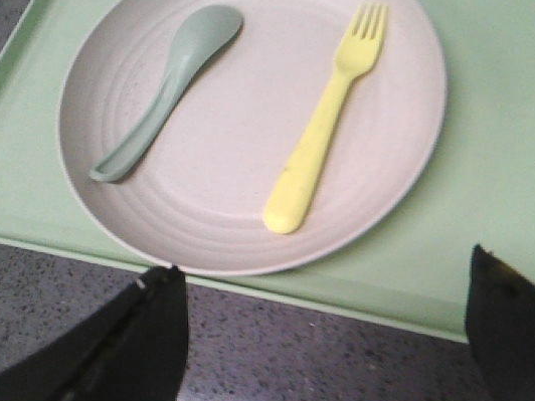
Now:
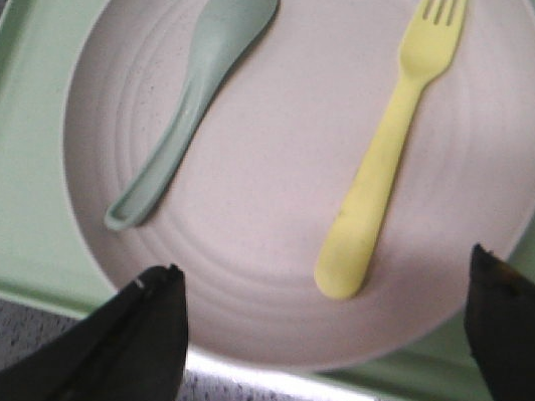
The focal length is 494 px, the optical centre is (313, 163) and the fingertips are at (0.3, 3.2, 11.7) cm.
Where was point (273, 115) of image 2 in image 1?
[233, 102]
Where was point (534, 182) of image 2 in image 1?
[430, 146]
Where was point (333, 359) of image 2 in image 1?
[271, 266]
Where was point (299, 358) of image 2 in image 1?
[243, 268]
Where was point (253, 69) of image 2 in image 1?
[219, 70]
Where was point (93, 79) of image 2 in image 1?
[88, 72]
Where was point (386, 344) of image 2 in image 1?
[314, 252]
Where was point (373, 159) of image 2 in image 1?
[312, 130]
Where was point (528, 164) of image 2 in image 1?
[427, 134]
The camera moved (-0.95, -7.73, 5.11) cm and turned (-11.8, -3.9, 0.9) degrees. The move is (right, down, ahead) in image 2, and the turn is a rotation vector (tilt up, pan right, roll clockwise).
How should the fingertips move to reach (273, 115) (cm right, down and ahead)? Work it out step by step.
Same point in image 1: (233, 102)
Lens distortion: small
Corrected for the turn = (233, 102) rotated by (11.8, 3.9, -0.9) degrees = (262, -3)
Shift in y = -3 - 115 = -118 px
Pixels from centre = -3 - 163 = -166 px
Depth = (focal length × move down - pixels from centre × move ahead) / shift = (494 × (-7.73) - (-166) × 5.11) / (-118) = (-3818.62 - (-848.26)) / (-118) = -2970.36 / (-118) = 25.2 cm
Right of the camera = (x - centre x) × depth / focal length = (273 - 313) × 25.2 / 494 = -2.0 cm
Down from the camera = (y - centre y) × depth / focal length = (115 - 163) × 25.2 / 494 = -2.4 cm
Offset = (right, down, depth) - fingertips = (-2.0, -2.4, 25.2) - (0.3, 3.2, 11.7) = (-2.3, -5.6, 13.5) cm
Between the fingers? no
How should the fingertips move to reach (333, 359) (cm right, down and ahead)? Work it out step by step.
Same point in image 1: (271, 266)
Lens distortion: small
Corrected for the turn = (271, 266) rotated by (11.8, 3.9, -0.9) degrees = (306, 163)
Shift in y = 163 - 359 = -196 px
Pixels from centre = 163 - 163 = 0 px
Depth = (focal length × move down - pixels from centre × move ahead) / shift = (494 × (-7.73) - 0 × 5.11) / (-196) = (-3818.62 - 0) / (-196) = -3818.62 / (-196) = 19.5 cm
Right of the camera = (x - centre x) × depth / focal length = (333 - 313) × 19.5 / 494 = 0.8 cm
Down from the camera = (y - centre y) × depth / focal length = (359 - 163) × 19.5 / 494 = 7.7 cm
Offset = (right, down, depth) - fingertips = (0.8, 7.7, 19.5) - (0.3, 3.2, 11.7) = (0.5, 4.5, 7.8) cm
Between the fingers? no
